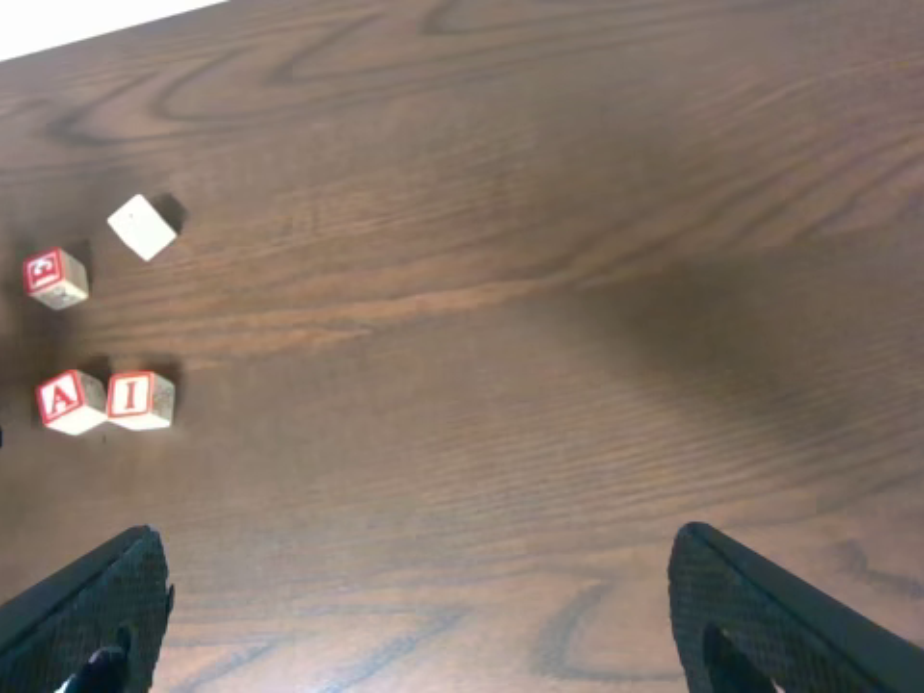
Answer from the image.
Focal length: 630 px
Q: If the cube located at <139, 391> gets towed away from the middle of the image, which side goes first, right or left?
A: left
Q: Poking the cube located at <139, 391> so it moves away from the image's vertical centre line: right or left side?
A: right
